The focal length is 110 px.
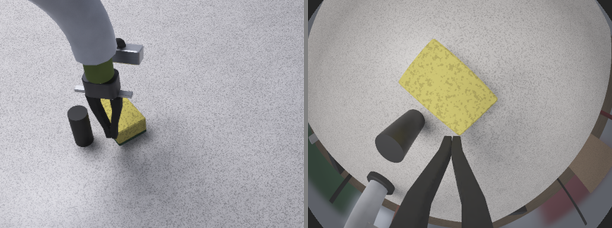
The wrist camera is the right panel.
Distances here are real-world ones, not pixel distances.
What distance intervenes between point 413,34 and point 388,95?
0.10 m

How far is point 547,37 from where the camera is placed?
110 millimetres

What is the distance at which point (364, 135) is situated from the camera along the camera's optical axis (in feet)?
0.56

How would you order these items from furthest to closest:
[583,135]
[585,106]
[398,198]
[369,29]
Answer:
[398,198] > [583,135] > [585,106] > [369,29]

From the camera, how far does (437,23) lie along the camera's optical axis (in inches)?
4.36

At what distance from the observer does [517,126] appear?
0.528 ft

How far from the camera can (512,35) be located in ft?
0.38

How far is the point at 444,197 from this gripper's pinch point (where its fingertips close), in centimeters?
21.9

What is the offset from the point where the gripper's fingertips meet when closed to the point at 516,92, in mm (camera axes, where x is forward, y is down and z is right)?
(19, -62, 90)

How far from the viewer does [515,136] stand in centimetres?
16.7

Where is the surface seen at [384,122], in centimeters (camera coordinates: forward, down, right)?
(15.8, 1.5, -12.8)

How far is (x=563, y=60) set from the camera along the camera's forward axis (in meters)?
0.12

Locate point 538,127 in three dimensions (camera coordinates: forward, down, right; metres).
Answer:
(0.162, 0.024, 0.141)

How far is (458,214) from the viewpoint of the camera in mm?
282

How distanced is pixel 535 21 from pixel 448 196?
41.2 centimetres

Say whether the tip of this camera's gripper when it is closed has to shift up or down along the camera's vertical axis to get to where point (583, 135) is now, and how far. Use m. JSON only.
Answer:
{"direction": "down", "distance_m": 0.034}

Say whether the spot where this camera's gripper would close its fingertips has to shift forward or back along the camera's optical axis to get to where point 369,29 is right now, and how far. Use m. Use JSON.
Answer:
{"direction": "back", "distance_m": 0.021}

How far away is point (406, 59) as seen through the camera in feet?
0.41

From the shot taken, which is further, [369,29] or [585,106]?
[585,106]

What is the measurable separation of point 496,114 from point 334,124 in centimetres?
39.9

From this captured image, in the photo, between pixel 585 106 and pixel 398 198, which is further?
pixel 398 198

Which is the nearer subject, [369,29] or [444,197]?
[369,29]

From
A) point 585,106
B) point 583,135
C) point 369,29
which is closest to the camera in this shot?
point 369,29

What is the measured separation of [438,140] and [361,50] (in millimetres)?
213

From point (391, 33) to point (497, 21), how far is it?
155mm

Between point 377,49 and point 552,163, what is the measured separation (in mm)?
448

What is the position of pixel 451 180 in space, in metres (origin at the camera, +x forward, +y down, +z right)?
(0.203, 0.138, -0.017)
